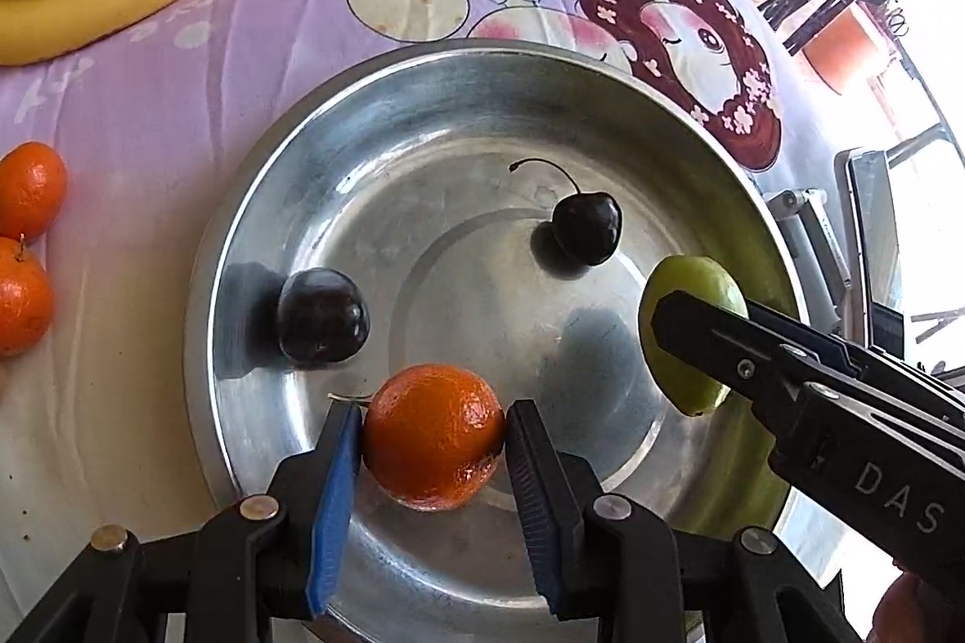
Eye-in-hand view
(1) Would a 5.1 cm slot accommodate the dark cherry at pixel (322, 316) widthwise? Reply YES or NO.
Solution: YES
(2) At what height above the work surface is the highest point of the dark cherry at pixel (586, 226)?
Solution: around 1.6 cm
